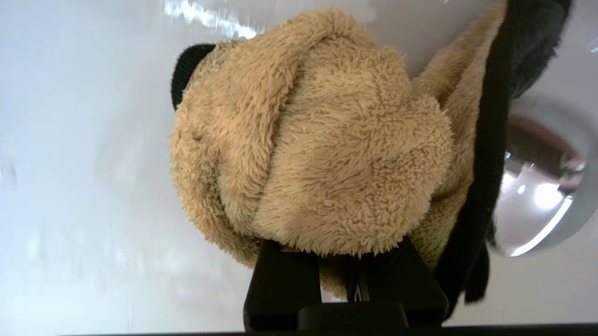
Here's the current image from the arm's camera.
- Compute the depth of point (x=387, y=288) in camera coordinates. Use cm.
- It's 7.4 cm away.
